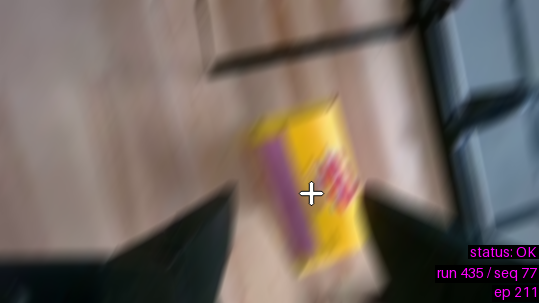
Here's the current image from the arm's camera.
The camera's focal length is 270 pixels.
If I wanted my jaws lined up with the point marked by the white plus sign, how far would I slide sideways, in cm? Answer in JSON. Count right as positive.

{"right_cm": 0.5}

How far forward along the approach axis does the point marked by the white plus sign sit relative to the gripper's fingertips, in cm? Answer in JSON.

{"estimate_cm": 0.8}

